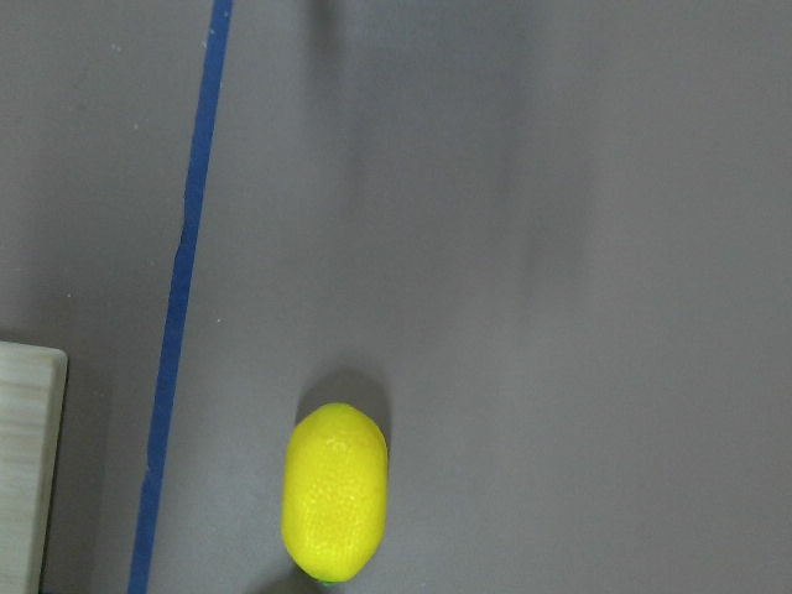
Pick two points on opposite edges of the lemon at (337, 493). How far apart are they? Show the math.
True size ≈ 4.9 cm
Endpoints: (283, 491), (385, 495)
Size in the image = √((385 − 283)² + (495 − 491)²) = 102 px
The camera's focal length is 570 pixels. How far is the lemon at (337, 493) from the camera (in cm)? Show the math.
Depth = focal length × true size ÷ size in the image = 570 × 4.9 ÷ 102 = 27.4 cm
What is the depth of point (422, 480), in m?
0.313
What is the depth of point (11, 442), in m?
0.284
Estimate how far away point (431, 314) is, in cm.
31.1
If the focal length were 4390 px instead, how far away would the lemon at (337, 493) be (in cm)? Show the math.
Depth = focal length × true size ÷ size in the image = 4390 × 4.9 ÷ 102 = 210.9 cm
